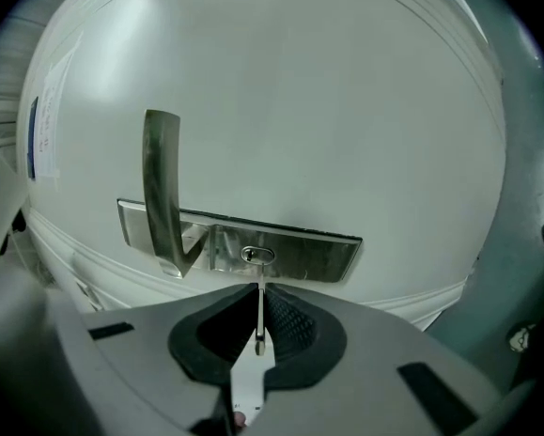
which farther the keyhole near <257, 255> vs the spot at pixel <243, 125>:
The keyhole near <257, 255>.
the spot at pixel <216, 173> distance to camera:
13.0 cm.
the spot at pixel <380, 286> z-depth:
20.2 cm.
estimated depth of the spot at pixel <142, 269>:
17.5 cm.
